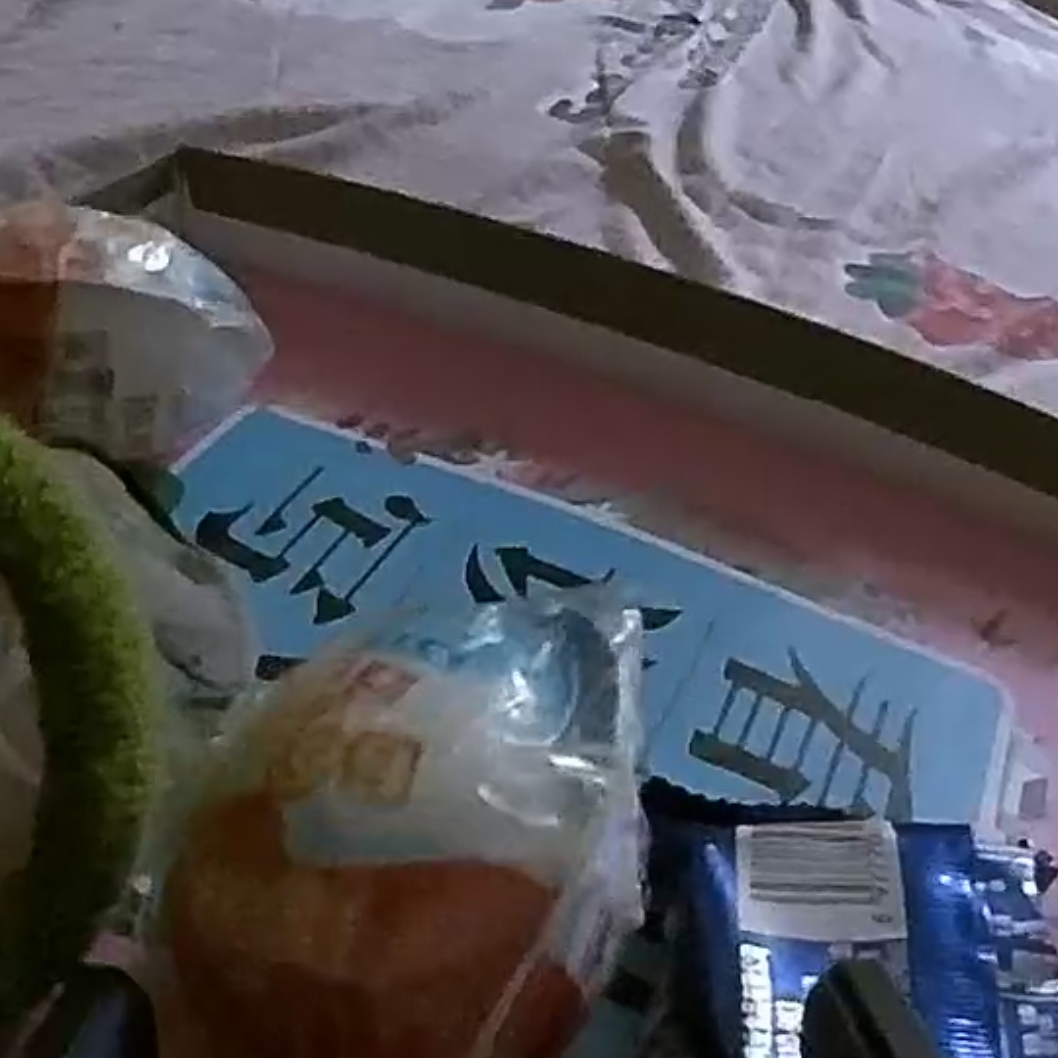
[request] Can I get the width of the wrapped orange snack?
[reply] The real width of the wrapped orange snack is roughly 59 mm.
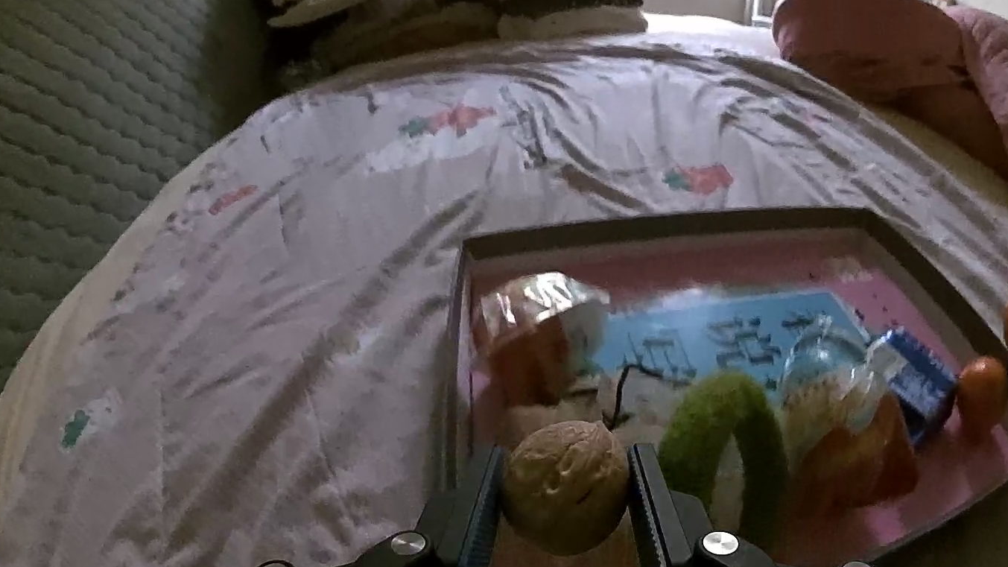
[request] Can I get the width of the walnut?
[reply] The real width of the walnut is roughly 29 mm.
